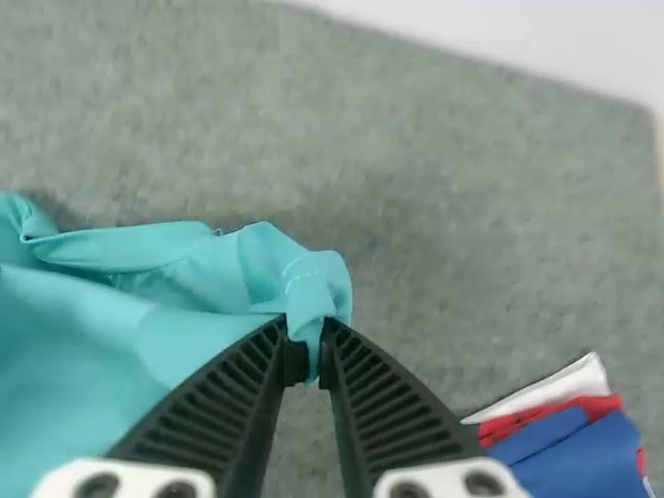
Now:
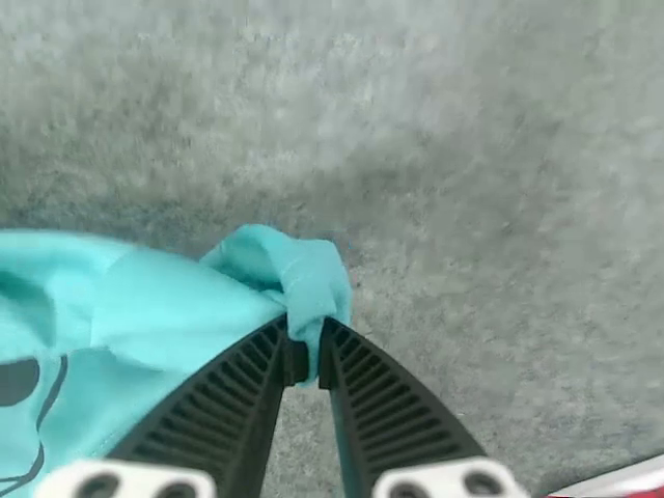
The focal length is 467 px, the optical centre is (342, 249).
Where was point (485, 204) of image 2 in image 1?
[348, 228]
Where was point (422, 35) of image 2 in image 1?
[291, 129]
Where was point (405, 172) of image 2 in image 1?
[291, 211]
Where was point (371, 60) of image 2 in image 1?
[261, 145]
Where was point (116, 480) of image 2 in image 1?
on the gripper
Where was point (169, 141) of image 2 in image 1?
[126, 201]
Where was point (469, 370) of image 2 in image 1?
hidden
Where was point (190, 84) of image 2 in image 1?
[140, 165]
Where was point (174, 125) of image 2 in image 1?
[130, 190]
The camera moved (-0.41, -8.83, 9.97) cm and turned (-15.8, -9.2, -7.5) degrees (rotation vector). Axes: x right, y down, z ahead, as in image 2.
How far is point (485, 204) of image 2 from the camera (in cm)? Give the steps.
Same point in image 1: (348, 228)
Lens distortion: small
Without the rotation = (348, 228) rotated by (15.8, 9.2, 7.5) degrees = (438, 99)
Shift in y = 99 - 204 = -105 px
Pixels from centre = 99 - 249 = -150 px
Depth = (focal length · move down - pixels from centre · move ahead) / shift = (467 · (-8.83) - (-150) · 9.97) / (-105) = (-4123.61 - (-1495.5)) / (-105) = -2628.11 / (-105) = 25.0 cm
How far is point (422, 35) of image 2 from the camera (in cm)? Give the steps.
Same point in image 1: (291, 129)
Lens distortion: small
Without the rotation = (291, 129) rotated by (15.8, 9.2, 7.5) degrees = (392, -24)
Shift in y = -24 - 35 = -59 px
Pixels from centre = -24 - 249 = -273 px
Depth = (focal length · move down - pixels from centre · move ahead) / shift = (467 · (-8.83) - (-273) · 9.97) / (-59) = (-4123.61 - (-2721.81)) / (-59) = -1401.8 / (-59) = 23.8 cm
